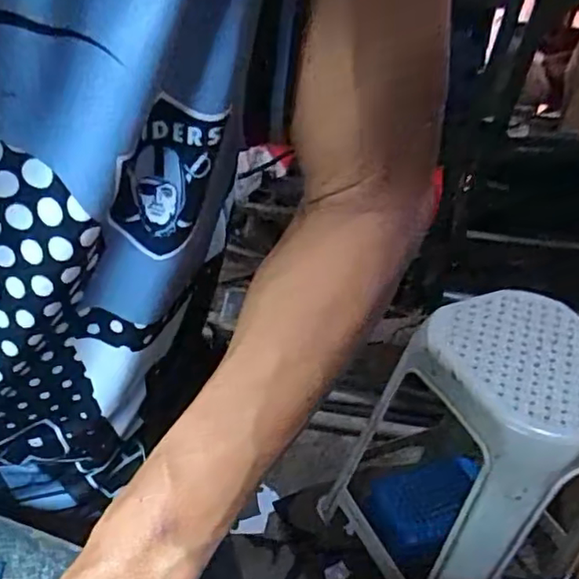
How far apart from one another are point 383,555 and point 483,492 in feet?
1.166

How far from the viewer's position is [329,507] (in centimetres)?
130.4

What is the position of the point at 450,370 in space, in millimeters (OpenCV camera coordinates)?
(239, 139, 963)

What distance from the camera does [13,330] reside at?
27.7 centimetres

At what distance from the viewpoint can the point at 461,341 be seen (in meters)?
0.992

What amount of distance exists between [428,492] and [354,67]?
130.0cm

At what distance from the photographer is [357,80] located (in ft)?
0.927

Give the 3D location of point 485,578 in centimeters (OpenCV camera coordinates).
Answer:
(31.8, 48.1, 95.7)

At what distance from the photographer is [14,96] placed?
0.218 metres

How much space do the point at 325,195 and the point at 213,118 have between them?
0.091 meters

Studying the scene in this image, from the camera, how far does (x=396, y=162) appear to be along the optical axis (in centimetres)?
32.2

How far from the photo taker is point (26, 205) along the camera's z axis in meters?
0.250

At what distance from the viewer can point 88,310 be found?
0.309 m

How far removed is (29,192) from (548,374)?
0.861 meters

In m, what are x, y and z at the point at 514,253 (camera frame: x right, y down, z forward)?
(0.487, -0.051, 1.495)

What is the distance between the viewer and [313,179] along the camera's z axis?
1.072 feet
